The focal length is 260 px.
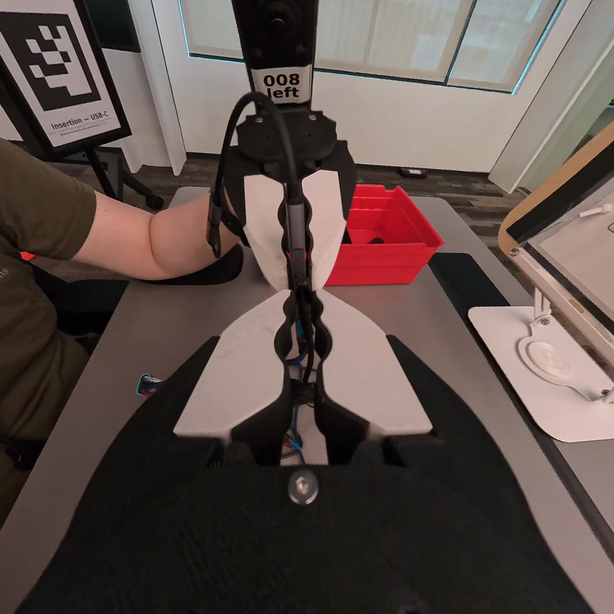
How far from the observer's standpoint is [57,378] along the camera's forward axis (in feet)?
1.186

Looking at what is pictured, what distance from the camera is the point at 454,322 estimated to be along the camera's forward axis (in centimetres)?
44.8

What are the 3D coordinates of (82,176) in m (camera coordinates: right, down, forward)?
(-1.846, -1.074, 2.122)

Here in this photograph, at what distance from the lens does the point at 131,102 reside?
203.8 cm

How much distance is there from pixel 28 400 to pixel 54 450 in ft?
0.331

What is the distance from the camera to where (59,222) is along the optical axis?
315mm

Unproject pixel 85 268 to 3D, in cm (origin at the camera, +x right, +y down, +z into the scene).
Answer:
(-125.3, -22.0, 146.0)

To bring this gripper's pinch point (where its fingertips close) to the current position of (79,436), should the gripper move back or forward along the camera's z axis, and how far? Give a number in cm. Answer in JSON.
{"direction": "forward", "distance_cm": 14.2}

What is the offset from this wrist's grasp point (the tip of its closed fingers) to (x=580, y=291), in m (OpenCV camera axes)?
(0.314, -0.010, 0.149)

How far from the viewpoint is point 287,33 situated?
14.5cm

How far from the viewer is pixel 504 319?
1.506 feet

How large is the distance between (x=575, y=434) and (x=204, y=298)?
0.561m

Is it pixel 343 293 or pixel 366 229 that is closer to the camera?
pixel 343 293

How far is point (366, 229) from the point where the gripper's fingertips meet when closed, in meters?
0.520

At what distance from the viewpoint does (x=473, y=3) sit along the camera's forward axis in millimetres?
2057

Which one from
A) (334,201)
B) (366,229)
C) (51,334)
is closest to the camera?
(334,201)

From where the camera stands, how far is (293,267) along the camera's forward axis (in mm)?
147

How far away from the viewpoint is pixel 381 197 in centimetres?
56.5

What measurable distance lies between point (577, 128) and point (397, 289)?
3.476 m

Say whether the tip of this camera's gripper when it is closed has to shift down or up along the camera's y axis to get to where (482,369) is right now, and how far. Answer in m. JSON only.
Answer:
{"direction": "down", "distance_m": 0.102}

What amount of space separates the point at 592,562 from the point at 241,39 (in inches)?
20.71

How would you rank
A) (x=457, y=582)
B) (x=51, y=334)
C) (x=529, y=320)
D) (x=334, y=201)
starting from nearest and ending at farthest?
(x=457, y=582) → (x=334, y=201) → (x=51, y=334) → (x=529, y=320)

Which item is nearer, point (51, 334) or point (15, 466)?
point (15, 466)

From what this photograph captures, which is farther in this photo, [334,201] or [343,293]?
[343,293]

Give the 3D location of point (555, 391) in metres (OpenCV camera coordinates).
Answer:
(0.359, 0.123, 0.372)

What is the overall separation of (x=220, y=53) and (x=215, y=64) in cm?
9.1

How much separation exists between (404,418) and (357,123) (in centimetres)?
308.0
